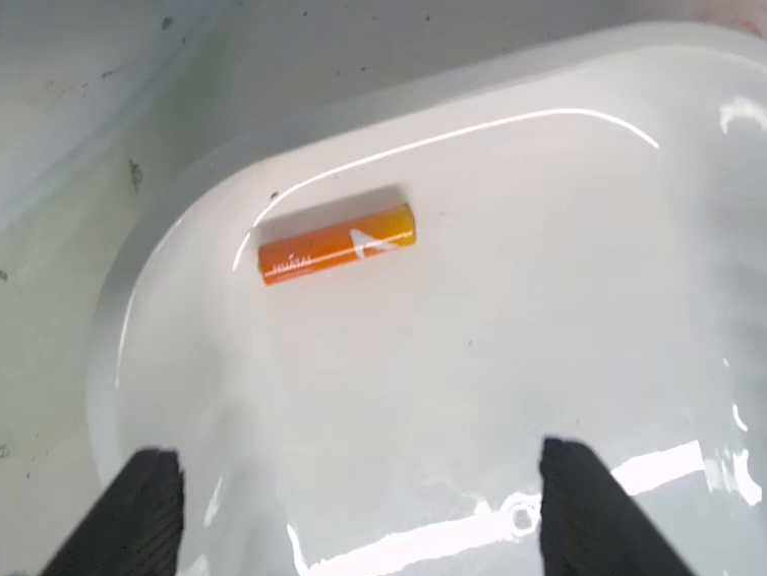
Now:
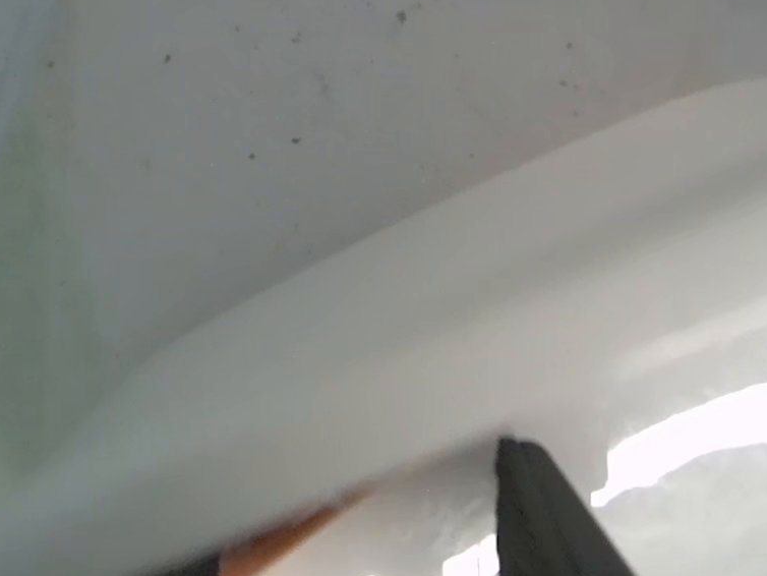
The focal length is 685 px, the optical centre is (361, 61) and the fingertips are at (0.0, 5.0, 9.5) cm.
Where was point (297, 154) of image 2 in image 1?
[363, 75]
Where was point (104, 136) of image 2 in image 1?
[261, 46]
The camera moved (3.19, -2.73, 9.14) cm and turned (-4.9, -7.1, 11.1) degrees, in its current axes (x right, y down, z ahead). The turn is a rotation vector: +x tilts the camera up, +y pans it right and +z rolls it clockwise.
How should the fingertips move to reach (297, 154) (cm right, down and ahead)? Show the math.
Match in image 1: (363, 75)
Lens distortion: small
Without the rotation = (363, 75) rotated by (4.9, 7.1, -11.1) degrees = (445, 8)
Parallax in x = 445 - 297 = 148 px
Pixels from centre = 445 - 361 = 84 px
Depth = (focal length * move right - pixels from centre * move ahead) / parallax = (685 * 3.19 - 84 * 9.14) / 148 = (2185.15 - 767.76) / 148 = 1417.39 / 148 = 9.6 cm
Right of the camera = (x - centre x) * depth / focal length = (297 - 361) * 9.6 / 685 = -0.9 cm
Down from the camera = (y - centre y) * depth / focal length = (154 - 61) * 9.6 / 685 = 1.3 cm
Offset = (right, down, depth) - fingertips = (-0.9, 1.3, 9.6) - (0.0, 5.0, 9.5) = (-0.9, -3.7, 0.1) cm
If I closed now, would that point be between the fingertips? no
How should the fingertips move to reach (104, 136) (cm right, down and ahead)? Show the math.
Match in image 1: (261, 46)
Lens distortion: small
Without the rotation = (261, 46) rotated by (4.9, 7.1, -11.1) degrees = (339, -1)
Parallax in x = 339 - 104 = 235 px
Pixels from centre = 339 - 361 = -22 px
Depth = (focal length * move right - pixels from centre * move ahead) / parallax = (685 * 3.19 - (-22) * 9.14) / 235 = (2185.15 - (-201.08)) / 235 = 2386.23 / 235 = 10.2 cm
Right of the camera = (x - centre x) * depth / focal length = (104 - 361) * 10.2 / 685 = -3.8 cm
Down from the camera = (y - centre y) * depth / focal length = (136 - 61) * 10.2 / 685 = 1.1 cm
Offset = (right, down, depth) - fingertips = (-3.8, 1.1, 10.2) - (0.0, 5.0, 9.5) = (-3.8, -3.9, 0.7) cm
If I closed now, would that point be between the fingertips? no
